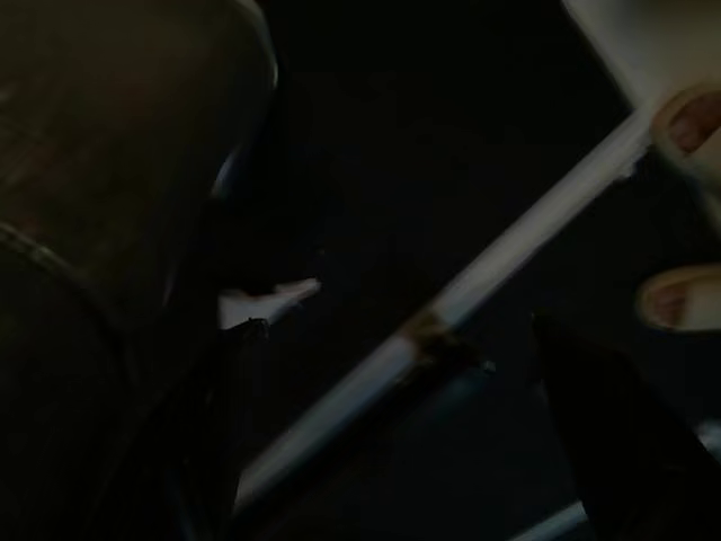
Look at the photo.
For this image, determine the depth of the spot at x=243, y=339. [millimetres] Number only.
98
